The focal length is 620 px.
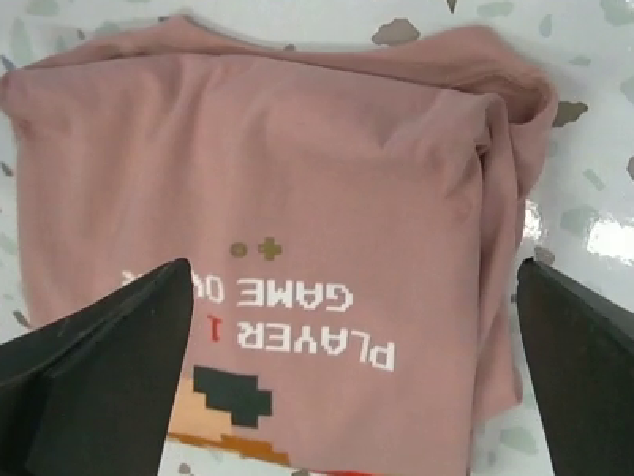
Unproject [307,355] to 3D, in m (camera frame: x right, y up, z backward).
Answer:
(-0.004, -0.053, -0.289)

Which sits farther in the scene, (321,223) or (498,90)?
(321,223)

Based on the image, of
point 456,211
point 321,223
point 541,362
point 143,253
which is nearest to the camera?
point 541,362

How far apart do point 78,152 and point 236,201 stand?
80mm

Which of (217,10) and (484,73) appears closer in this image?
(484,73)

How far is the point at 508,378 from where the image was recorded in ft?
0.87

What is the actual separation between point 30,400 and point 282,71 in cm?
20.1

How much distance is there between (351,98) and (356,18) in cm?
4.7

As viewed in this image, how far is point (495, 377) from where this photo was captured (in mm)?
267

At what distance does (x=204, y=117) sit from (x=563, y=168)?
15.6cm

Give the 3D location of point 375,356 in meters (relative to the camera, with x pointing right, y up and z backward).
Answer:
(0.026, -0.052, -0.276)

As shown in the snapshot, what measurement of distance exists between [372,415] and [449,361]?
0.05 meters

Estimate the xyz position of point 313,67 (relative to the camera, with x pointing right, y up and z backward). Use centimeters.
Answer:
(-0.1, 7.1, -25.8)

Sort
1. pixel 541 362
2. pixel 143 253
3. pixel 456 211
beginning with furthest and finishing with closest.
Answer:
pixel 143 253 > pixel 456 211 > pixel 541 362

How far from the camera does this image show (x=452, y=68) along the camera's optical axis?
250 millimetres

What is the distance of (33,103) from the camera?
284mm

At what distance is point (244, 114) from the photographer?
26.2 cm

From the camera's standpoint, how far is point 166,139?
27.7 centimetres

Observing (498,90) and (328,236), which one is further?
(328,236)

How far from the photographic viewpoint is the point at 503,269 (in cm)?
24.5

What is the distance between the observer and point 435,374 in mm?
265

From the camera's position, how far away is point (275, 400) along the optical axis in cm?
30.1

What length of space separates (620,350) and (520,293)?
0.181ft
